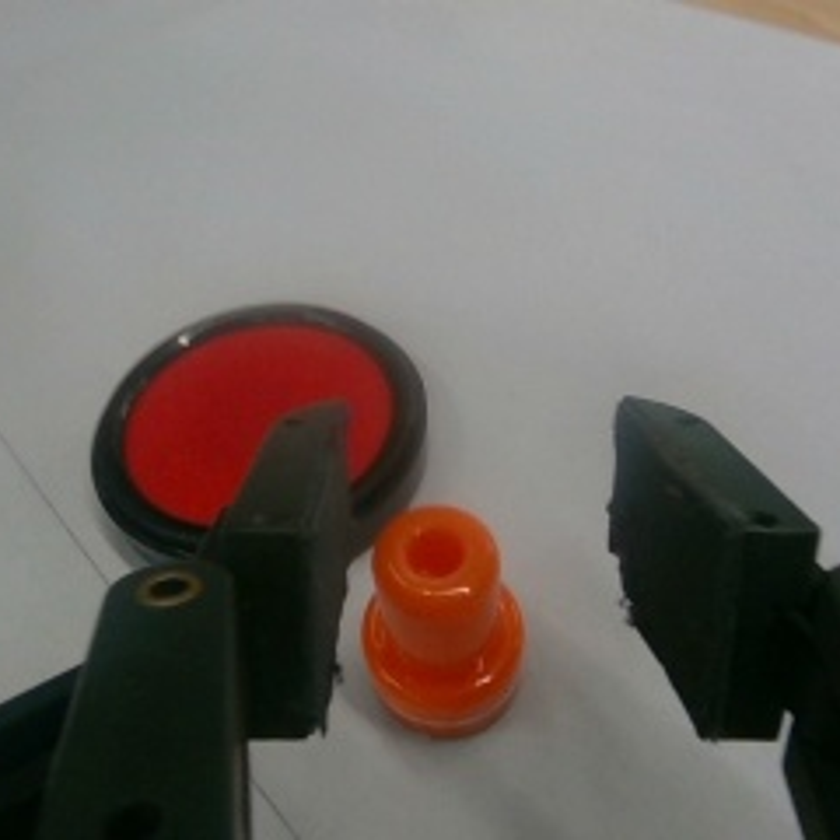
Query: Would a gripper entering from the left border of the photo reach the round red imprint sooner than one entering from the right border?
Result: yes
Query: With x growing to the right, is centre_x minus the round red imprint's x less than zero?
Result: no
